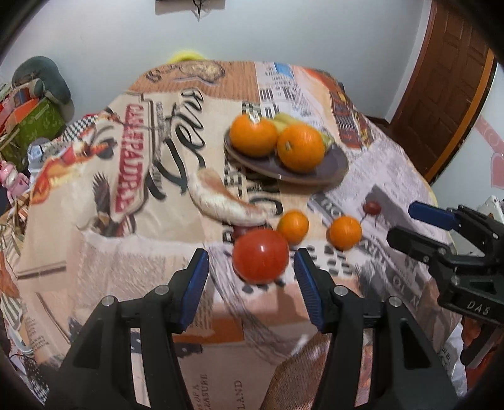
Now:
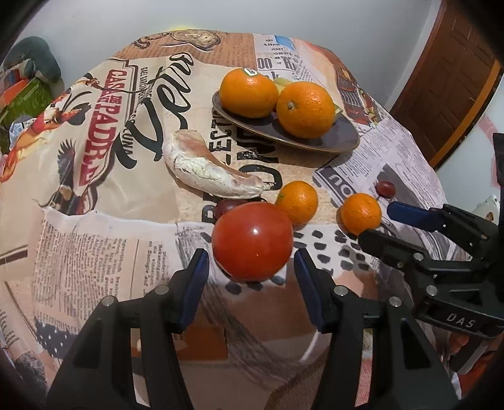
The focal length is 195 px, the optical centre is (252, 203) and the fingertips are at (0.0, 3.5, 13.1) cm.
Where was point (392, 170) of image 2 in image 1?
[380, 190]
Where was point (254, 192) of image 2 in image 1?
[261, 220]
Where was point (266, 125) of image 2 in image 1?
[269, 162]
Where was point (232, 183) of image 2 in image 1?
[245, 214]
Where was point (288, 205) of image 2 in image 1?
[285, 230]
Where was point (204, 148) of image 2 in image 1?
[221, 185]
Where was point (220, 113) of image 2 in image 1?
[232, 153]
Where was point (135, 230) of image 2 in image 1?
[172, 250]
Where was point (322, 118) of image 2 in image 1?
[313, 157]
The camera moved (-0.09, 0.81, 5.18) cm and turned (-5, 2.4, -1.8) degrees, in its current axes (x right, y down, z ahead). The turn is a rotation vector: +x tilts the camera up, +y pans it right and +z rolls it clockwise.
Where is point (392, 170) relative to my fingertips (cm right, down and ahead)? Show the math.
In image 1: (380, 190)
Lens distortion: too large to triangulate
Estimated depth ≈ 22.4 cm
Right of the camera ≈ 20.1 cm
Down from the camera ≈ -4.7 cm
From the fingertips = (right, down, depth) − fingertips = (20.1, -4.7, 22.4) − (0.0, 3.5, 13.1) = (20.1, -8.2, 9.3) cm
Is that point where the fingertips would close? no
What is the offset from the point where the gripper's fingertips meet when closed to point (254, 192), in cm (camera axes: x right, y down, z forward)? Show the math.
In image 1: (261, 220)
Lens distortion: small
Without the rotation = (261, 220) rotated by (5, -2.4, 1.8) degrees = (253, 203)
Parallax in y = 203 − 192 = 11 px
Pixels from centre = 203 − 203 = 0 px
Depth = (focal length × move down − pixels from centre × move ahead) ÷ parallax = (195 × 0.81 − 0 × 5.18) ÷ 11 = (157.95 − 0) ÷ 11 = 157.95 ÷ 11 = 14.4 cm
Right of the camera = (x − centre x) × depth ÷ focal length = (254 − 252) × 14.4 ÷ 195 = 0.1 cm
Down from the camera = (y − centre y) × depth ÷ focal length = (192 − 203) × 14.4 ÷ 195 = -0.8 cm
From the fingertips = (right, down, depth) − fingertips = (0.1, -0.8, 14.4) − (0.0, 3.5, 13.1) = (0.1, -4.3, 1.3) cm
Is that point where the fingertips would close? no
